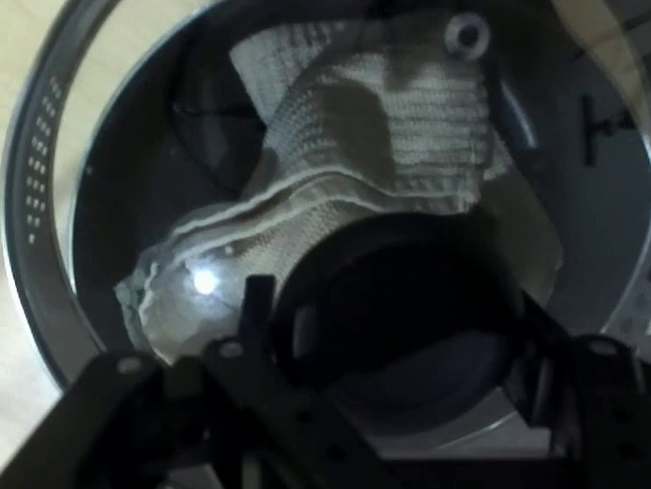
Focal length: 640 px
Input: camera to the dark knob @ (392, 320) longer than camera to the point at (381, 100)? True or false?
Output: False.
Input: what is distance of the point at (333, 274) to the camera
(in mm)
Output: Roughly 130 mm.
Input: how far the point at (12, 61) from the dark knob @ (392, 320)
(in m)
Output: It comes to 0.244 m.
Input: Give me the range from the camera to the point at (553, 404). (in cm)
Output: About 13.7 cm.
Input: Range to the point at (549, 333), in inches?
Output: Roughly 5.5 in from the viewpoint.
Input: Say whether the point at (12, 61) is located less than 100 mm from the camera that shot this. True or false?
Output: False.
